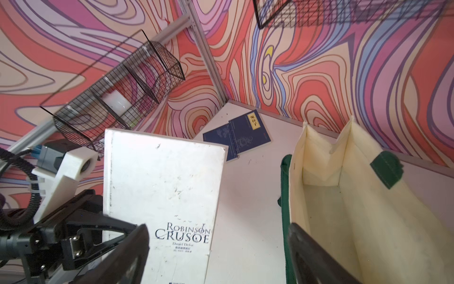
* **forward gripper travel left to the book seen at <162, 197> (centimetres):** 10
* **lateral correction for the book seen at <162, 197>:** left
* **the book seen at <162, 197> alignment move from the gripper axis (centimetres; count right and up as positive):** [-8, -7]
